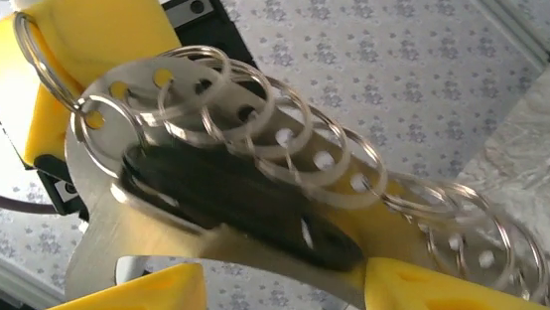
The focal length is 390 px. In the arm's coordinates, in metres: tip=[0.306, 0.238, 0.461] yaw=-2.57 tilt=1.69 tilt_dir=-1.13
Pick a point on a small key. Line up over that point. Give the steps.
Small key: at (206, 188)
Going straight down, the gripper lands at: (284, 278)
Offset right in the picture ~ 0.011 m, after correcting for the viewing angle (in raw pixels, the point is left of the landing spot)
Offset up in the picture ~ -0.012 m, after correcting for the viewing angle (in raw pixels, the point is above the landing spot)
Picture right, in the arm's axes = (cos(yaw), sin(yaw)) = (cos(-2.57), sin(-2.57)) = (-0.841, -0.541)
Picture up, in the arm's axes = (-sin(yaw), cos(yaw)) = (0.541, -0.841)
Move = offset right * picture right + offset up * picture up = 0.011 * (-0.841, -0.541) + (-0.012) * (0.541, -0.841) = (-0.016, 0.004) m
Goal = tip + move = (0.306, 0.238) + (-0.016, 0.004) = (0.290, 0.242) m
Length of the move = sqrt((-0.016)**2 + 0.004**2) = 0.016 m
Lined up before the move (within 0.02 m)? 0.016 < 0.02, so yes
